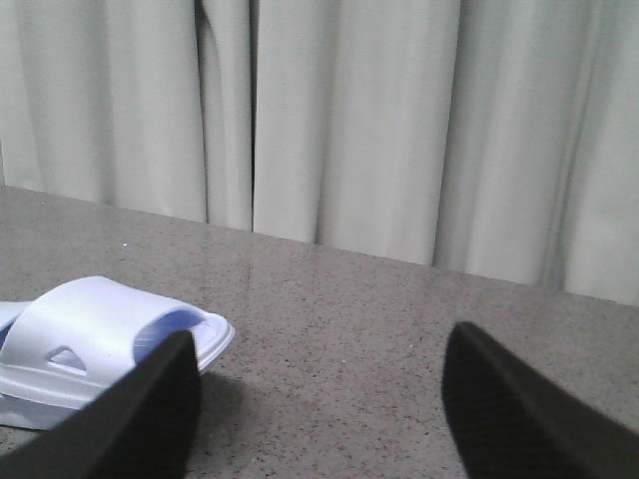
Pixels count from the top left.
slipper (x, y) - (95, 334)
camera range to point (555, 254) - 65 centimeters
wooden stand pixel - not in this picture
lens-to-point (582, 39) distance - 56 centimeters
